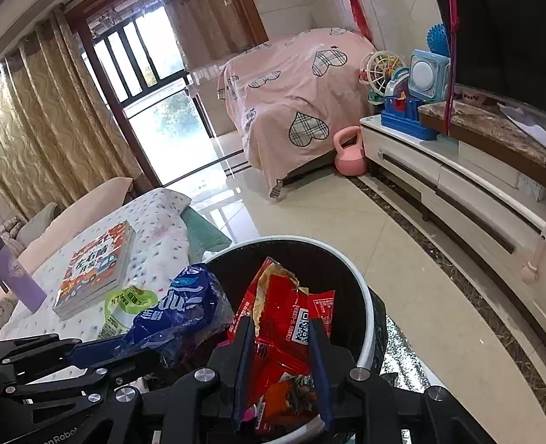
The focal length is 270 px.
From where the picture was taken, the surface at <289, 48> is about 1.48 meters away.
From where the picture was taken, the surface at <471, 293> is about 0.61 meters away.
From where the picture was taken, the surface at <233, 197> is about 1.67 meters away.
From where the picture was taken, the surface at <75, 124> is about 1.69 meters away.
